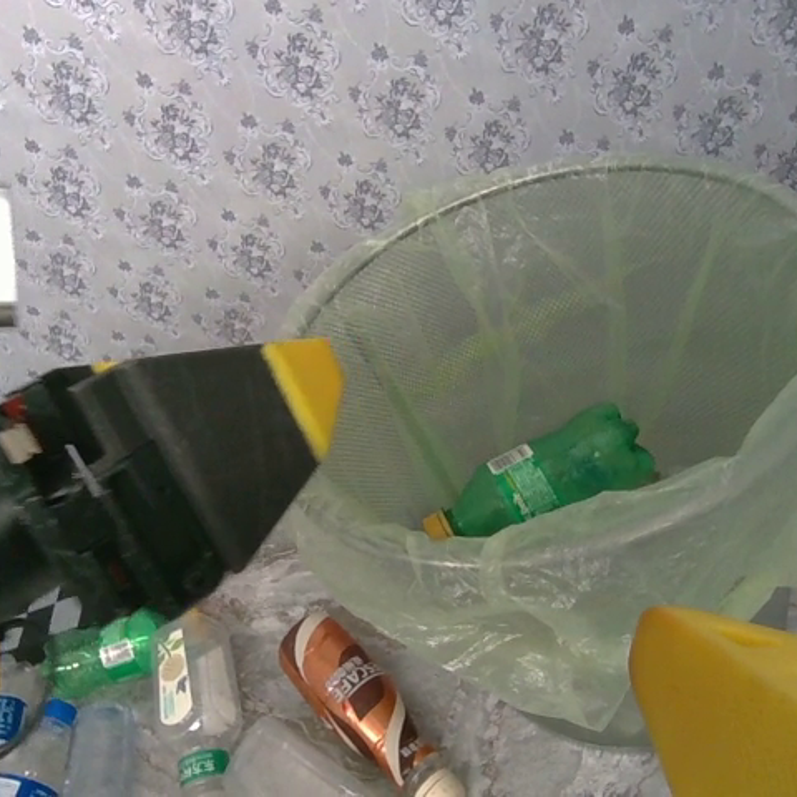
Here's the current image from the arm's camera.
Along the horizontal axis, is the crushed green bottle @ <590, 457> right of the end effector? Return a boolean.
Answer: True
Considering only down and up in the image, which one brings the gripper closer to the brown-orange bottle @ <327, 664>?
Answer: Down
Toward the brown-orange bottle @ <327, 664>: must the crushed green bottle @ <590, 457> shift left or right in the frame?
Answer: Left
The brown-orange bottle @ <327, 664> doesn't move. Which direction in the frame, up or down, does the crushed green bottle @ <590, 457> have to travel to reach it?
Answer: Down
